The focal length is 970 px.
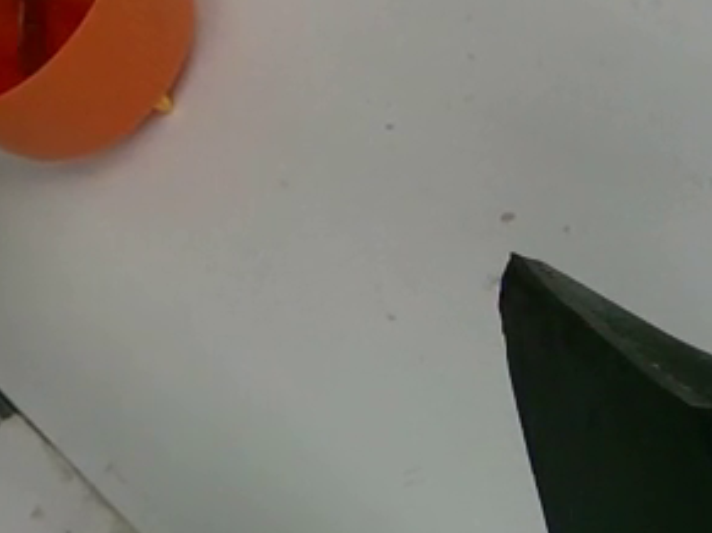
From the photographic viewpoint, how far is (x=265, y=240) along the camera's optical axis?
451mm

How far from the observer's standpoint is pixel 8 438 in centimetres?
47.1

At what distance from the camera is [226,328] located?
0.447 meters

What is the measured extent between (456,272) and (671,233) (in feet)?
0.282

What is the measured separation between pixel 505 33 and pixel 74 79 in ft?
0.637

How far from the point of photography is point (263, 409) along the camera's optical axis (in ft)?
1.414

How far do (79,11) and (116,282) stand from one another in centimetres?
13.4

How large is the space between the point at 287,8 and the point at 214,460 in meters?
0.222

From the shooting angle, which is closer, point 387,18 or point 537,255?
point 537,255

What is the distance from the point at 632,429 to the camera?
104 millimetres

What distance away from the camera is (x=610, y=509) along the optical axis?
111 millimetres

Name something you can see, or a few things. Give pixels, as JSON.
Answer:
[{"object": "orange cup", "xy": [57, 57]}]

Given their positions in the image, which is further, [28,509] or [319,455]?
[28,509]

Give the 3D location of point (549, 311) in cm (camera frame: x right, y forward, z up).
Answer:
(2.5, 13.0, -0.6)

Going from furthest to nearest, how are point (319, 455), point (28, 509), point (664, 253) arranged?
1. point (28, 509)
2. point (319, 455)
3. point (664, 253)

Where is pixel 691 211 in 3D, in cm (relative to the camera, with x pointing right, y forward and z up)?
(13.0, 39.1, 2.2)

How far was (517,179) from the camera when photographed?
41.8 cm

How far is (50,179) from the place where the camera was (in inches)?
19.86
